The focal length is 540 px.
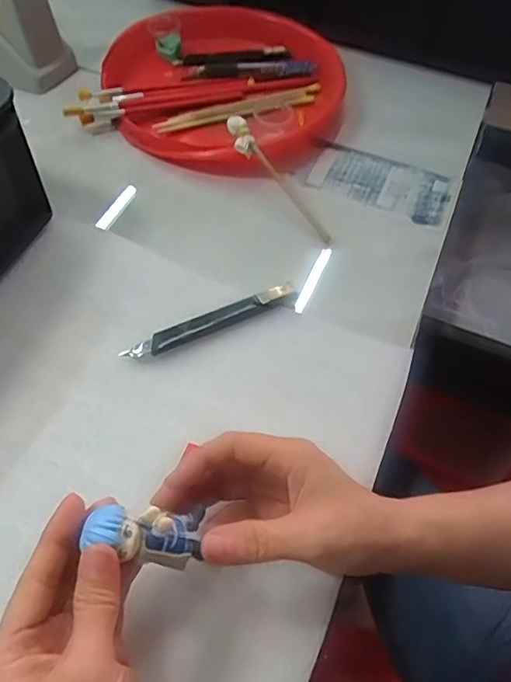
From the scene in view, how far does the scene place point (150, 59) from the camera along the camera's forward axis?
1.976 ft

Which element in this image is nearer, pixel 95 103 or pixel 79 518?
pixel 79 518

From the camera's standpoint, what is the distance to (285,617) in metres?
0.297

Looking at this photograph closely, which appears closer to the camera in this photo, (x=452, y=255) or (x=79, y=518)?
(x=79, y=518)

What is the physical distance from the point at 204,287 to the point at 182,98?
26.4 cm

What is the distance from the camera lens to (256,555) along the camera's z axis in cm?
25.8

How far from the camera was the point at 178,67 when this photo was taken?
60.4cm

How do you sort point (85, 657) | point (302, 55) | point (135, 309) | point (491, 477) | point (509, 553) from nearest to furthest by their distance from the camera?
point (85, 657), point (509, 553), point (135, 309), point (302, 55), point (491, 477)

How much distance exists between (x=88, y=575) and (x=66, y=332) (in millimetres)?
205

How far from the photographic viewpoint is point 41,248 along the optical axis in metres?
0.441

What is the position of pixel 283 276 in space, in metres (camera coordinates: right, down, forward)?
(0.024, -0.055, 0.460)

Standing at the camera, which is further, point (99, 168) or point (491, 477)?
point (491, 477)

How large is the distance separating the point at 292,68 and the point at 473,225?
1.264ft

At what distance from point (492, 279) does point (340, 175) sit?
0.358 metres

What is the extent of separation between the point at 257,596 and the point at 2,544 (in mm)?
152

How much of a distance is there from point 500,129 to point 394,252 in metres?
0.487

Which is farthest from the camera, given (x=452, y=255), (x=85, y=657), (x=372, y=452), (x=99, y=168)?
(x=452, y=255)

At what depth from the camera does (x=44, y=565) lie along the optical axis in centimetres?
24.2

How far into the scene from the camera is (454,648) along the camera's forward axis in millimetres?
492

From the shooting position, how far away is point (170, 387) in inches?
14.82

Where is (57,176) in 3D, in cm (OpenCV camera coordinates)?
(-18.5, -15.4, 50.2)

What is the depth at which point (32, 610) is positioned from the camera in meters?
0.233

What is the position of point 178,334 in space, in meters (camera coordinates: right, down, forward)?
(-0.057, -0.005, 0.395)
